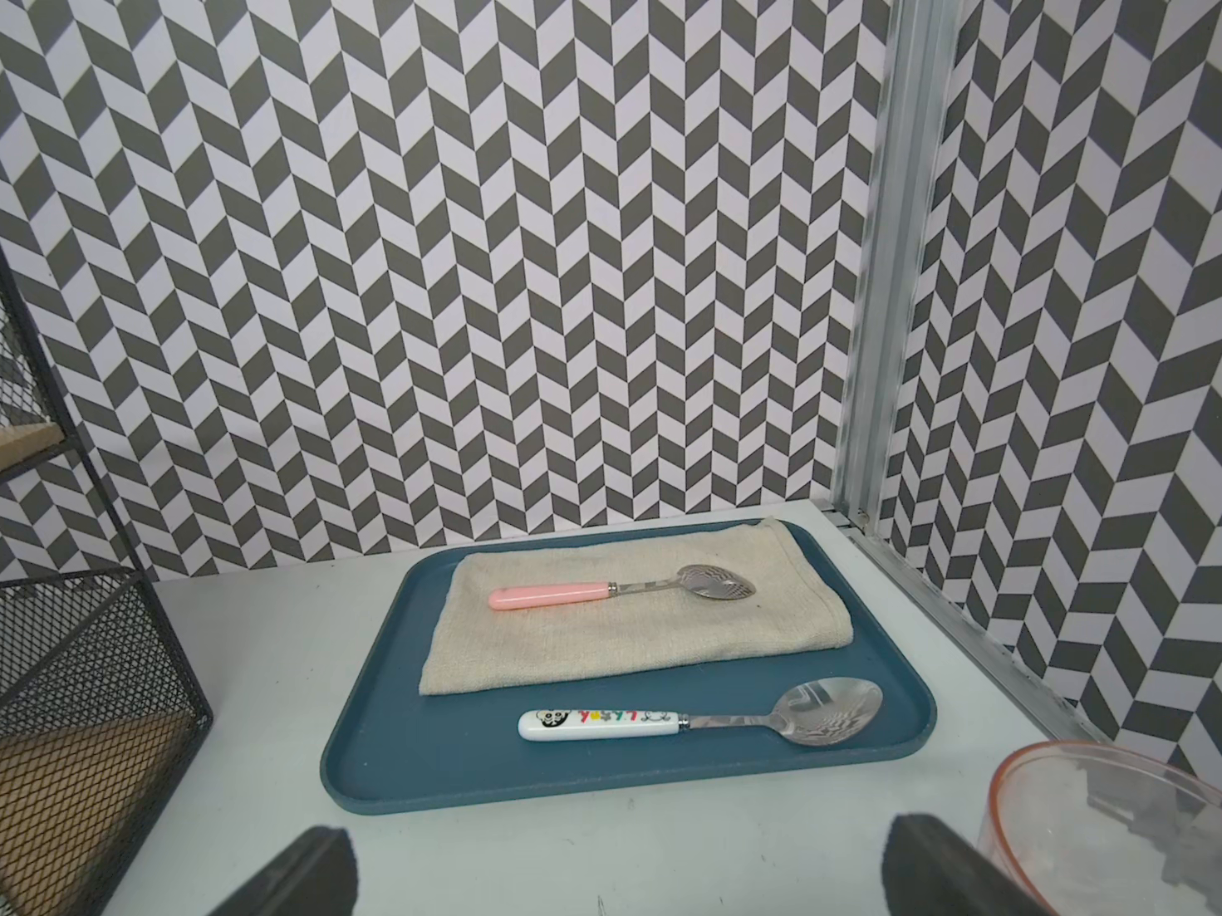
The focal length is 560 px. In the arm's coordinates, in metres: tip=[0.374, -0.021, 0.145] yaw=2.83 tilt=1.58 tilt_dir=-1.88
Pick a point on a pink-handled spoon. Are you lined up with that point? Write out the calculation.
Pink-handled spoon: at (548, 595)
Spot straight below the gripper: below the picture
Error right in the picture ≈ -0.024 m
Error up in the picture ≈ 0.261 m
Picture right, in the arm's axes = (cos(yaw), sin(yaw)) = (cos(2.83), sin(2.83)) = (-0.952, 0.307)
Picture up, in the arm's axes = (-sin(yaw), cos(yaw)) = (-0.307, -0.952)
Move = error right × picture right + error up × picture up = -0.024 × (-0.952, 0.307) + 0.261 × (-0.307, -0.952) = (-0.057, -0.256) m
Goal = tip + move = (0.374, -0.021) + (-0.057, -0.256) = (0.317, -0.277) m
Distance to move = √((-0.057)² + (-0.256)²) = 0.262 m
Lined up (within 0.02 m)? 0.262 ≥ 0.02, so no
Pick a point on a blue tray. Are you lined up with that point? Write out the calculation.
Blue tray: at (436, 757)
Spot straight below the gripper: below the picture
Error right in the picture ≈ -0.080 m
Error up in the picture ≈ 0.143 m
Picture right, in the arm's axes = (cos(yaw), sin(yaw)) = (cos(2.83), sin(2.83)) = (-0.952, 0.307)
Picture up, in the arm's axes = (-sin(yaw), cos(yaw)) = (-0.307, -0.952)
Move = error right × picture right + error up × picture up = -0.080 × (-0.952, 0.307) + 0.143 × (-0.307, -0.952) = (0.032, -0.161) m
Goal = tip + move = (0.374, -0.021) + (0.032, -0.161) = (0.406, -0.182) m
Distance to move = √(0.032² + (-0.161)²) = 0.164 m
Lined up (within 0.02 m)? 0.164 ≥ 0.02, so no
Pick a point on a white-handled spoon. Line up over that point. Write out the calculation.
White-handled spoon: at (598, 724)
Spot straight below the gripper: below the picture
Error right in the picture ≈ 0.004 m
Error up in the picture ≈ 0.153 m
Picture right, in the arm's axes = (cos(yaw), sin(yaw)) = (cos(2.83), sin(2.83)) = (-0.952, 0.307)
Picture up, in the arm's axes = (-sin(yaw), cos(yaw)) = (-0.307, -0.952)
Move = error right × picture right + error up × picture up = 0.004 × (-0.952, 0.307) + 0.153 × (-0.307, -0.952) = (-0.051, -0.144) m
Goal = tip + move = (0.374, -0.021) + (-0.051, -0.144) = (0.323, -0.165) m
Distance to move = √((-0.051)² + (-0.144)²) = 0.153 m
Lined up already (within 0.02 m)? 0.153 ≥ 0.02, so no
